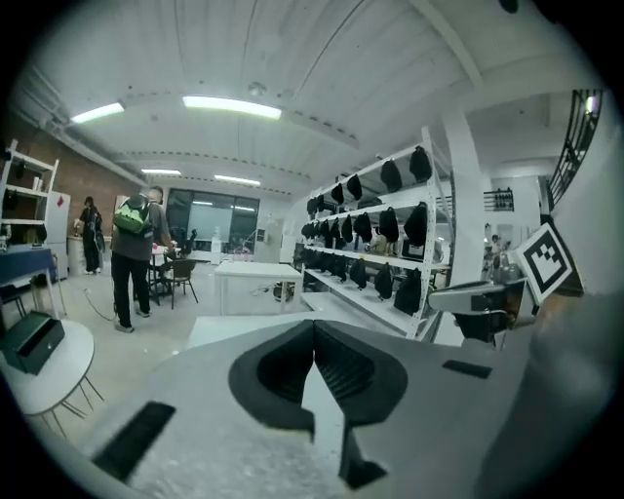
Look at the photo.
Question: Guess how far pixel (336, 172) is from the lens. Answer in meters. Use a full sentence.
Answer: The z-distance from the camera to pixel (336, 172) is 3.41 meters.

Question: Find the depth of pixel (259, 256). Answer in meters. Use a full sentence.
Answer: Pixel (259, 256) lies at roughly 5.04 meters from the camera.

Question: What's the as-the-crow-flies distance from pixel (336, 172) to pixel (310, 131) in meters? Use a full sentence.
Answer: A straight line from pixel (336, 172) to pixel (310, 131) would be 1.77 meters long.

